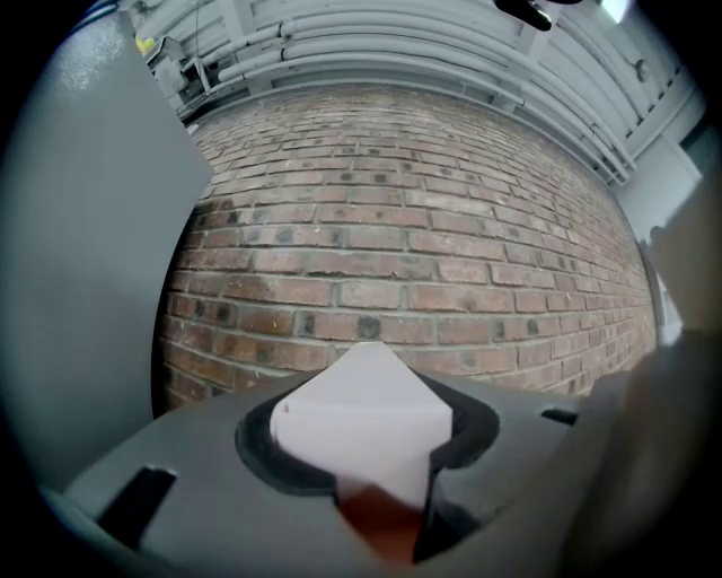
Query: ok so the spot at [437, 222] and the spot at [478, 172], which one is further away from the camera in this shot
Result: the spot at [478, 172]
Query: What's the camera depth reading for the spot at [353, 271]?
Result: ~12.1 in
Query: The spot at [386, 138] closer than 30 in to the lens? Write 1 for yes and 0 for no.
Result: 1
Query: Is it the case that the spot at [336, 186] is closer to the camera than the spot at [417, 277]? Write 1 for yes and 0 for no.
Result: 0
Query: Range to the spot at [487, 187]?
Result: ~14.9 in
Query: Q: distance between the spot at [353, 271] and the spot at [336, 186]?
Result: ~8.7 in
